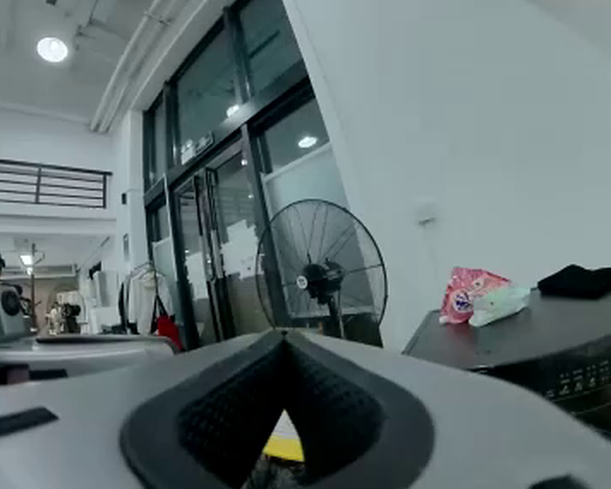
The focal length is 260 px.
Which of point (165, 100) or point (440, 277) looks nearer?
point (440, 277)

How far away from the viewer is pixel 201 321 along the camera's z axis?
2961 mm

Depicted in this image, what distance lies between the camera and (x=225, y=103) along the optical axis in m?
2.59

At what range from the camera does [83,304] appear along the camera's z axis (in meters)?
3.94

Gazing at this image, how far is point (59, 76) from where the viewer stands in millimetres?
2790

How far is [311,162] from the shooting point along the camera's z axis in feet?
6.51

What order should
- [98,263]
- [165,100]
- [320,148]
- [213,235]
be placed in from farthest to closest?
[98,263] → [165,100] → [213,235] → [320,148]

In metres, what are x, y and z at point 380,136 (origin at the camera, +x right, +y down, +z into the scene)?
(0.434, -0.606, 1.366)

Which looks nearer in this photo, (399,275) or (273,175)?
(399,275)

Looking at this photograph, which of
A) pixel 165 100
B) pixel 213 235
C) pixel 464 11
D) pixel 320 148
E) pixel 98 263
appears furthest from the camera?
pixel 98 263

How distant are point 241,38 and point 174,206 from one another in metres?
2.33

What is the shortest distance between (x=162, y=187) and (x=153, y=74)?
1.91 meters

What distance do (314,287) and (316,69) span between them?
4.798 ft

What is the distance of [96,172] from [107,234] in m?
1.24

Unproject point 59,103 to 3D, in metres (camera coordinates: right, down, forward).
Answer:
(-4.768, -2.584, 3.270)

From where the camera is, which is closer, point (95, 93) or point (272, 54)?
point (272, 54)

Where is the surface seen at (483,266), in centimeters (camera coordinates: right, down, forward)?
(83.8, 12.3, 111.5)

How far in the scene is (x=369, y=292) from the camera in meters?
1.46

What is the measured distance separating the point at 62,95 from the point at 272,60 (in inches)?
173.81

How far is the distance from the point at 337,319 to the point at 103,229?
449.7cm

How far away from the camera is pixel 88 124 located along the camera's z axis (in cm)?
380.1

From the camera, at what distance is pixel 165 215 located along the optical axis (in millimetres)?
3417

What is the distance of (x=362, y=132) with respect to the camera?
1424 mm
